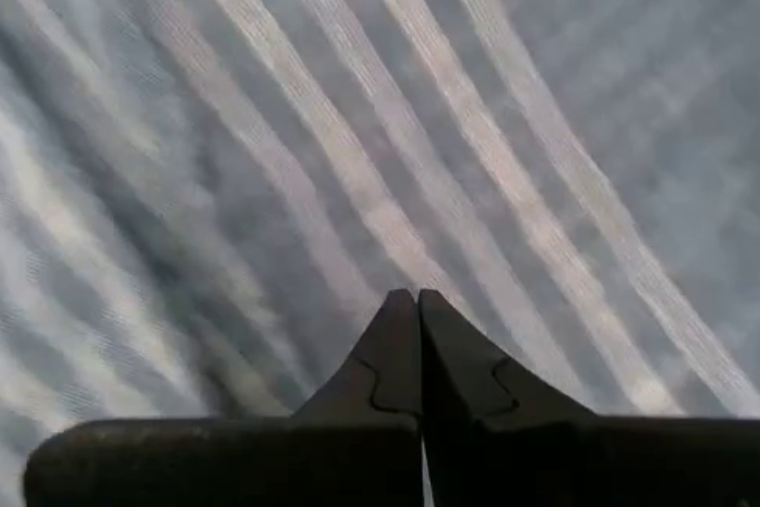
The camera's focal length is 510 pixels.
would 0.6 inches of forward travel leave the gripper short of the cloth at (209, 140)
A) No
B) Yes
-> B
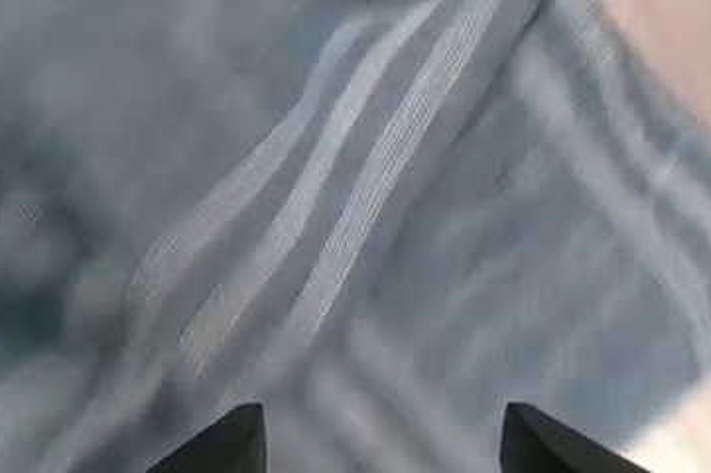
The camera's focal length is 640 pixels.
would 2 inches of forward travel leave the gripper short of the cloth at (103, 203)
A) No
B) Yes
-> B
